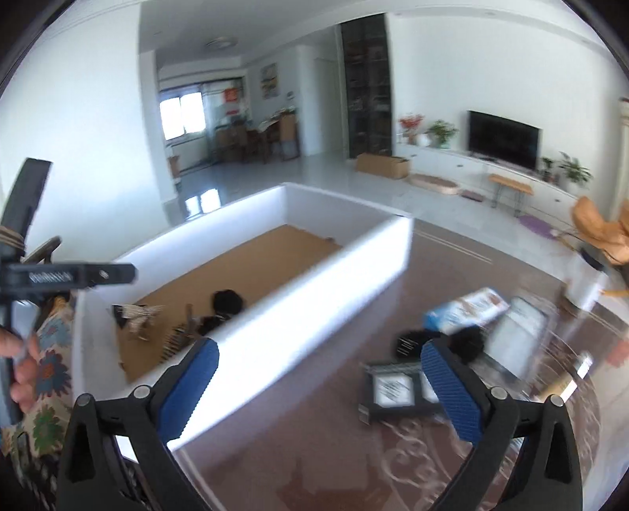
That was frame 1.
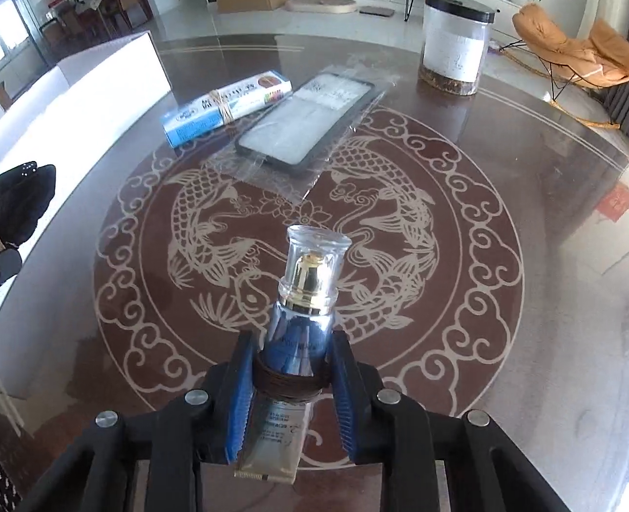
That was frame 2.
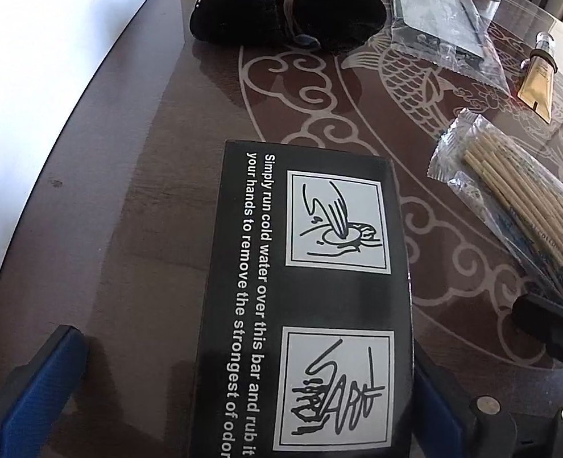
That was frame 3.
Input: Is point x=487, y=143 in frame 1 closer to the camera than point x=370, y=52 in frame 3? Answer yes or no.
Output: no
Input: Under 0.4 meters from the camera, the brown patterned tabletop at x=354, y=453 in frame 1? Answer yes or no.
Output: yes
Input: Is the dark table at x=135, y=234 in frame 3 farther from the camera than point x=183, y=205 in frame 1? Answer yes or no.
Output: no
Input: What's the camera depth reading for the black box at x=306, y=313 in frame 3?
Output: 0.09 meters
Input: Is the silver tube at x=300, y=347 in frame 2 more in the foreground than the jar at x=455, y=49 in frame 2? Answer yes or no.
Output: yes
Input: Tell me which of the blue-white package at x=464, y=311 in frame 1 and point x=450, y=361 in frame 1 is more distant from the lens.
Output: the blue-white package at x=464, y=311 in frame 1
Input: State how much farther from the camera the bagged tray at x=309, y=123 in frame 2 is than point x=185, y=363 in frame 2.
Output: 0.09 meters
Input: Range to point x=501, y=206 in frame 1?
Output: 1.97 meters
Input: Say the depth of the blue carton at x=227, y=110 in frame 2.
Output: 0.27 meters
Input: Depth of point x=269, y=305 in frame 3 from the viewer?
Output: 0.09 meters
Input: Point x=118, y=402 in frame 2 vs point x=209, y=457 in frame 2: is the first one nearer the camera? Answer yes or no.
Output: no
